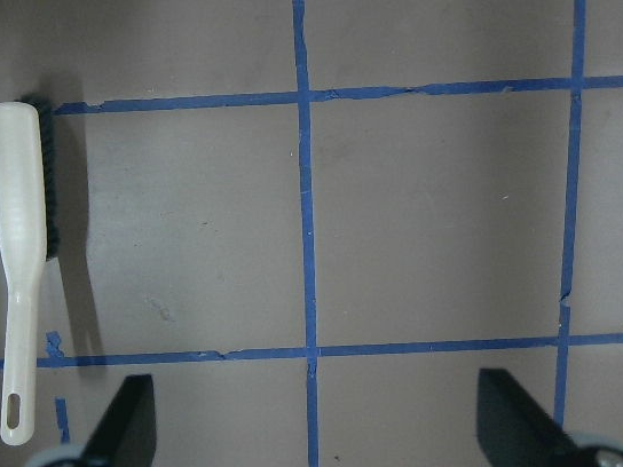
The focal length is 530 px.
Input: Lateral offset, tool tip to the brush handle @ <14, 120>?
[A] right by 21.6 cm
[B] left by 21.6 cm
Output: [B] left by 21.6 cm
Input: What distance along the pointing axis separates the jaws from the brush handle @ <14, 120>?
[A] 107.2 cm
[B] 213.8 cm
[C] 26.9 cm
[D] 53.7 cm
Output: [C] 26.9 cm
Input: Vertical offset of the brush handle @ <14, 120> w.r.t. gripper axis, gripper frame.
[A] up by 8.5 cm
[B] down by 8.5 cm
Output: [A] up by 8.5 cm
